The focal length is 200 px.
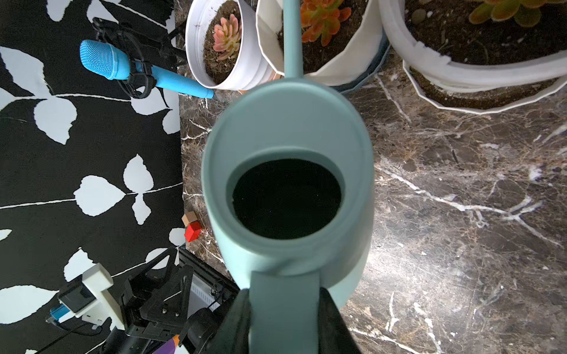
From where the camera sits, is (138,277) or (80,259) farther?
(80,259)

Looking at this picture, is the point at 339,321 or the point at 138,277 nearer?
the point at 339,321

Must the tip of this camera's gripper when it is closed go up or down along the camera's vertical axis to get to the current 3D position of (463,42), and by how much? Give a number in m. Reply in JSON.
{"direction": "up", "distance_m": 0.159}

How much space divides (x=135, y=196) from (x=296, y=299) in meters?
0.667

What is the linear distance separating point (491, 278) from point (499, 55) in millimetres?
242

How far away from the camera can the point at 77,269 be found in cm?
50.7

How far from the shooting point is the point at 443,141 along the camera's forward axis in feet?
0.837

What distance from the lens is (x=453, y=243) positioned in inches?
10.42

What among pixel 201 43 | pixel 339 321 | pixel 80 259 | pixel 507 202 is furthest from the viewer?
pixel 80 259

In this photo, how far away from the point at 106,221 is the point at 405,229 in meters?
0.702

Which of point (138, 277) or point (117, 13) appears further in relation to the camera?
point (117, 13)

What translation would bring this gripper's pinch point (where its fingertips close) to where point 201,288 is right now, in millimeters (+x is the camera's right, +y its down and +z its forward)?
(-260, 277, 558)

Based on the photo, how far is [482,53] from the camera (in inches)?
6.28

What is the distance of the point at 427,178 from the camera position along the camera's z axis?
0.887 feet

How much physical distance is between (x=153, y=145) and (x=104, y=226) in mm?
240

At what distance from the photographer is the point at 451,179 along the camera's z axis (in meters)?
0.256

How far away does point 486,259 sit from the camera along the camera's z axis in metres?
0.248

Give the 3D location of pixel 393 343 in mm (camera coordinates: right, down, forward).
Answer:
(188, 250, 329)

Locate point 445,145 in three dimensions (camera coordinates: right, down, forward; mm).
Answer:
(211, -43, 255)

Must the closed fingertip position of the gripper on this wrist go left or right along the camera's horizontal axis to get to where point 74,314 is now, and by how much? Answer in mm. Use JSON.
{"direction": "left", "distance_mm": 270}

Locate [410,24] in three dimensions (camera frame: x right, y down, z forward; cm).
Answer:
(11.7, -13.4, 18.1)

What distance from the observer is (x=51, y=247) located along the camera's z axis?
1.522 ft

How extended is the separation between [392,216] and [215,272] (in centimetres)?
51.7

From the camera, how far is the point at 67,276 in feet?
1.621

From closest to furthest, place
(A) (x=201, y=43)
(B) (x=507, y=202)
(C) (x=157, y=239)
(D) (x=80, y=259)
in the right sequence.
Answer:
1. (B) (x=507, y=202)
2. (A) (x=201, y=43)
3. (D) (x=80, y=259)
4. (C) (x=157, y=239)

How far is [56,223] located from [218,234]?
0.635 meters

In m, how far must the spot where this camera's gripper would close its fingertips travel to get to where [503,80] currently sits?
0.180
